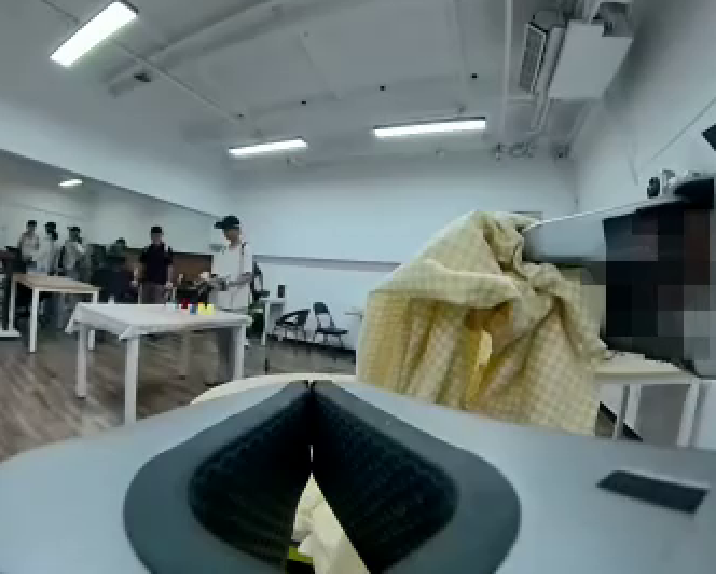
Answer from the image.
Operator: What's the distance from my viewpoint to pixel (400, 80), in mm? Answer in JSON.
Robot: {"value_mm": 3821}
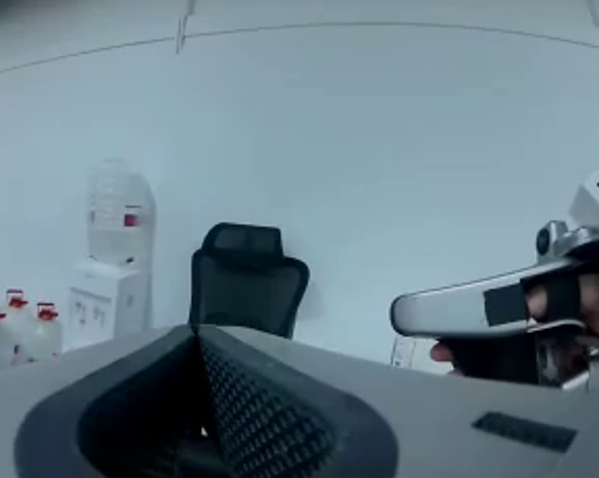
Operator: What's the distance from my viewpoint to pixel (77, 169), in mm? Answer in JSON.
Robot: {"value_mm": 1709}
